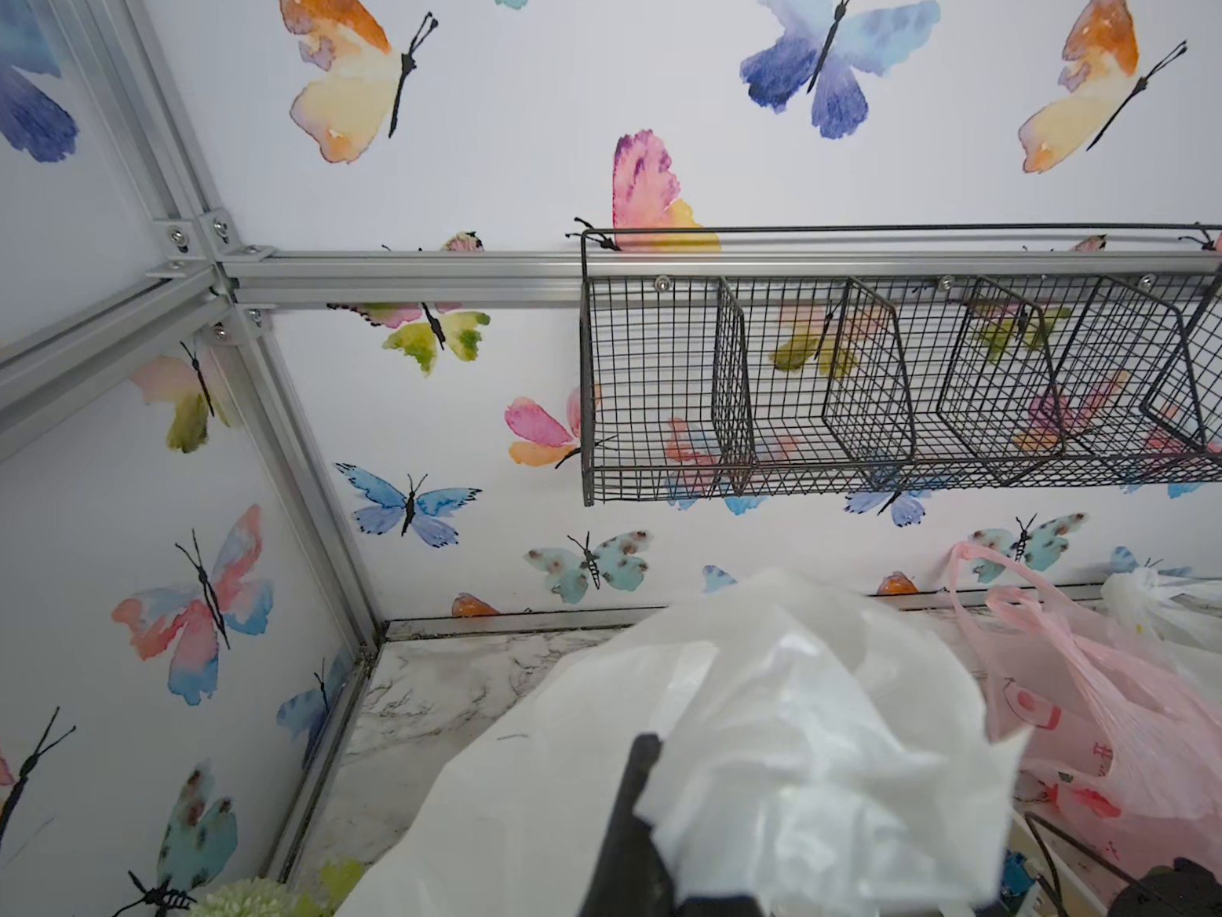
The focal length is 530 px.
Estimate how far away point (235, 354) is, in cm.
44.0
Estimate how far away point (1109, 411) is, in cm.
54.1
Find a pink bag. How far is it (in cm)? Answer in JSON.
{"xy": [1154, 768], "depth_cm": 37.9}
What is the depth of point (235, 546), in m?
0.480
